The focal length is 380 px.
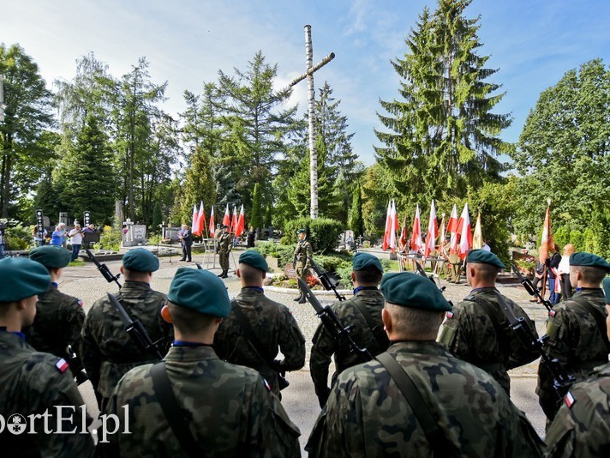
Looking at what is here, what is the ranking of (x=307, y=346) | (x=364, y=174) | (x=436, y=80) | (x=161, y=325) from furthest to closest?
1. (x=364, y=174)
2. (x=436, y=80)
3. (x=307, y=346)
4. (x=161, y=325)

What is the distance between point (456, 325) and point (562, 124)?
1146 inches

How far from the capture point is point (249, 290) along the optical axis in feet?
10.9

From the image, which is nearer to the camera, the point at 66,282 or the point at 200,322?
the point at 200,322

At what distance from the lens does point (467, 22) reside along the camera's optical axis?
87.0 ft

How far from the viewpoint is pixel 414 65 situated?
89.6 feet

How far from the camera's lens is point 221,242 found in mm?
14859

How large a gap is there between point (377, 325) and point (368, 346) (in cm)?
20

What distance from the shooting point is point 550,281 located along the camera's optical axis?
1053 centimetres

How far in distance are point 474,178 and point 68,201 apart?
123ft

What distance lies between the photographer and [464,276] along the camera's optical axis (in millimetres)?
15790

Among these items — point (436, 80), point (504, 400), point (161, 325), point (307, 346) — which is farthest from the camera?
point (436, 80)

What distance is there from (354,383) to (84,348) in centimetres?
256

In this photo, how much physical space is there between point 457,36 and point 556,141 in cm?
993

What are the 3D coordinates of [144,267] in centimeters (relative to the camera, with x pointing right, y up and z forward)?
(-140, -33, 330)

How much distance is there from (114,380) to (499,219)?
17.3 metres

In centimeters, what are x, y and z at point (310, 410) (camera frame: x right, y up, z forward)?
(7, -217, 455)

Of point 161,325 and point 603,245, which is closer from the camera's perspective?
point 161,325

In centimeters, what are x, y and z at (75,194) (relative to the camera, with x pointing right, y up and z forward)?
(-2272, 344, 3768)

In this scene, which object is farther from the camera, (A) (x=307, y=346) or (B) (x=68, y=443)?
(A) (x=307, y=346)

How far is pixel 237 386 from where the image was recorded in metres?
1.66

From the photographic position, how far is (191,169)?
39151 mm

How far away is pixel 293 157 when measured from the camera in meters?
45.8
